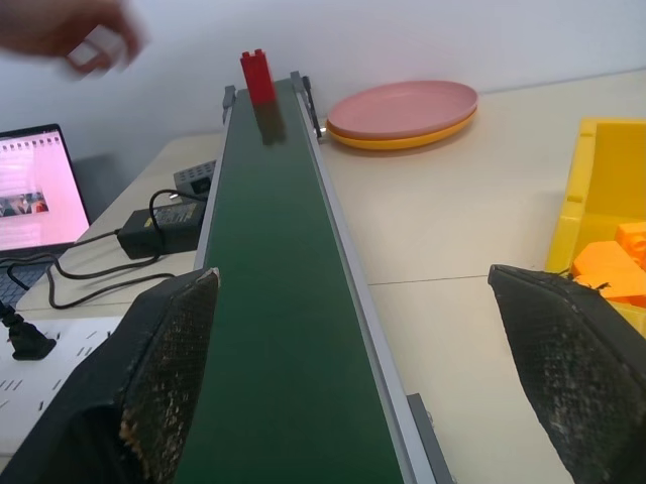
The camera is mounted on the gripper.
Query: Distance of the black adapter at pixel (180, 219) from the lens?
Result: about 40.3 cm
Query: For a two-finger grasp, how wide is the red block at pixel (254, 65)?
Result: about 3.3 cm
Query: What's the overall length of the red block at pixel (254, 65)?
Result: about 6.1 cm
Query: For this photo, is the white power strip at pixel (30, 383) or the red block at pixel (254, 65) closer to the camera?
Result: the white power strip
